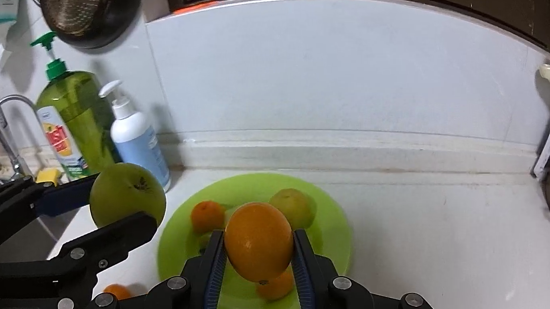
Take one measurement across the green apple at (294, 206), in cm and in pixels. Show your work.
True span ≈ 5.2 cm
Edge pixels: (280, 190), (310, 224)
Span in pixels = √((310 - 280)² + (224 - 190)²) = 45 px
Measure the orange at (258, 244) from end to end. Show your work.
True span ≈ 3.7 cm
Edge pixels: (258, 202), (258, 282)
Span in pixels = 282 - 202 = 80 px
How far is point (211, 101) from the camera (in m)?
0.348
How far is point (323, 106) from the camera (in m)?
0.323
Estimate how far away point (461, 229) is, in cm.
24.2
